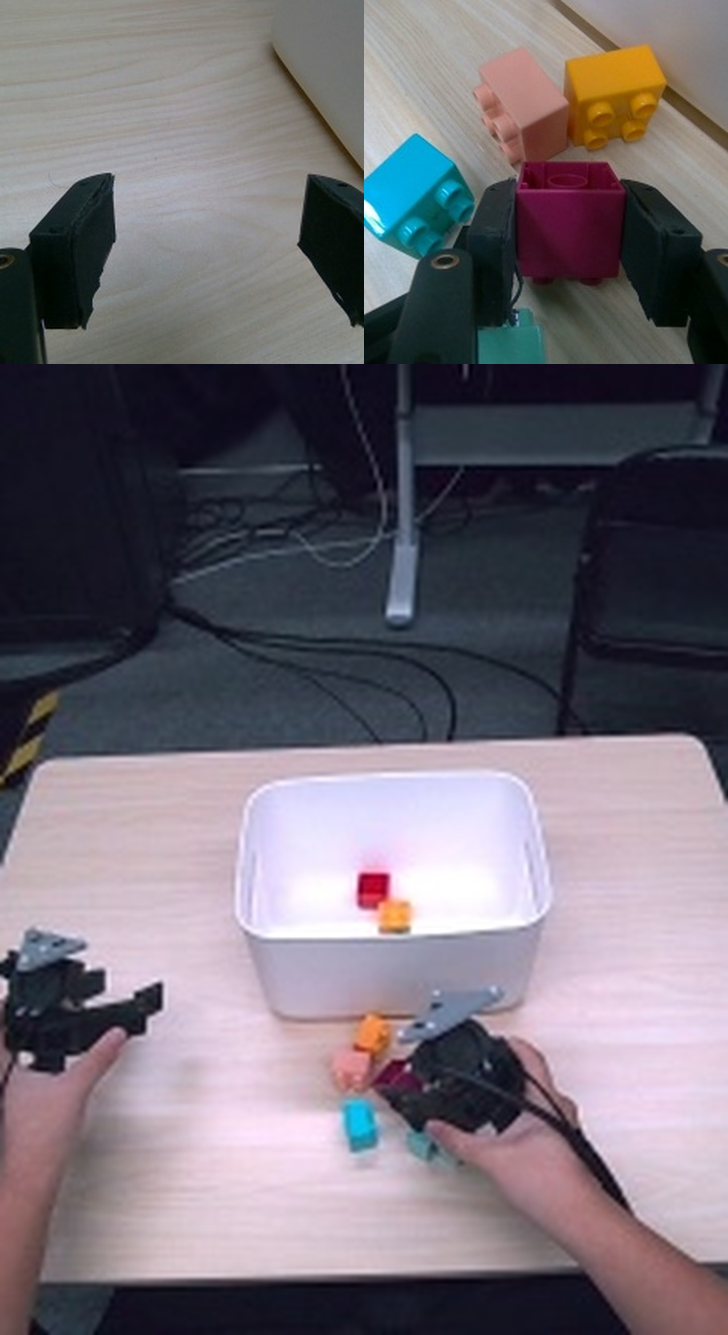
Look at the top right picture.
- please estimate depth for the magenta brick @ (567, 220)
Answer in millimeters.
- 91 millimeters
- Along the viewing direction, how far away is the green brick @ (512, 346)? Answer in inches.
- 2.9 inches
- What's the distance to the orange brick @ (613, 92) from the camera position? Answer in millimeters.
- 113 millimeters
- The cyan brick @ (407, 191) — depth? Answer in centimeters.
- 10.2 centimeters
